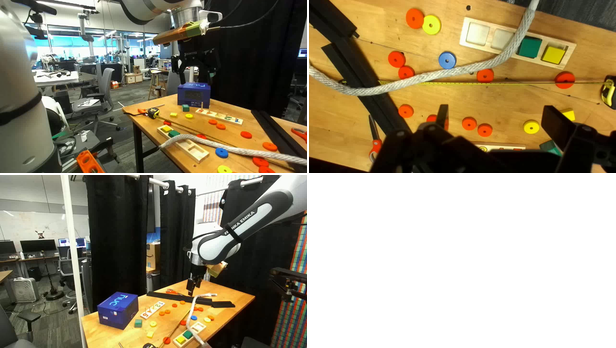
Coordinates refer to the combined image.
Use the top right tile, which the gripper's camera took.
Confirm or deny: the green square near 529,47 is wider than 3 inches. True or false?
Answer:
false
